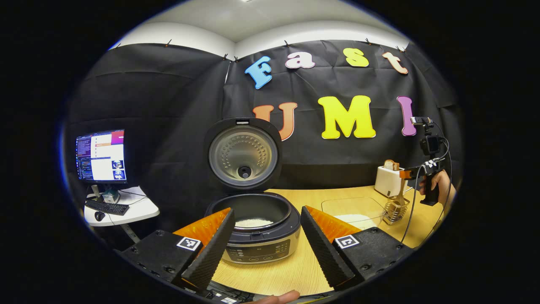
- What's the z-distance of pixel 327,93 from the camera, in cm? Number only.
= 66.1
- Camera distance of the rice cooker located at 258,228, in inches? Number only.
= 7.8
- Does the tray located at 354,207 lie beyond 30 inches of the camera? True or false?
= False.
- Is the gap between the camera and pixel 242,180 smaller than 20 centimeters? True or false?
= False.
